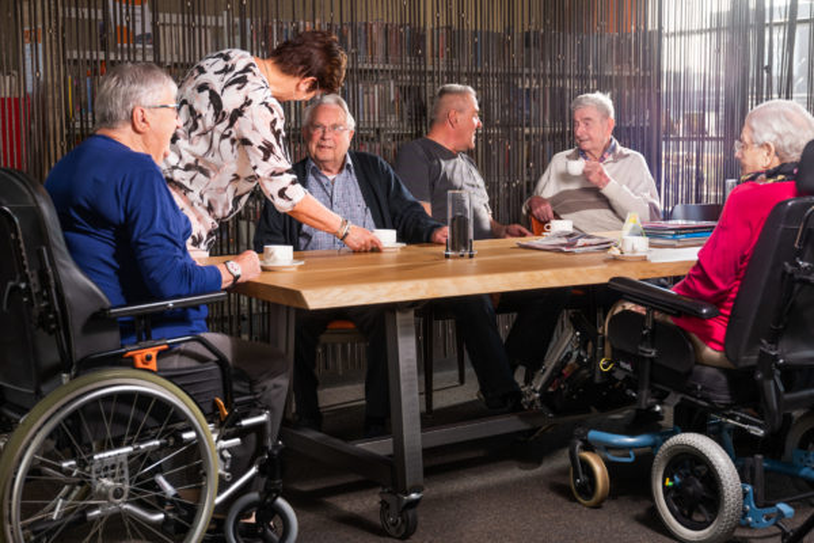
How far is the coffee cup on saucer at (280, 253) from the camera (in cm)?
262.7
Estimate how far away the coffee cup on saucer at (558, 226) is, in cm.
342.0
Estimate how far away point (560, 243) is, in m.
3.096
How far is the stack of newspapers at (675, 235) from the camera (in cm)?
338.3
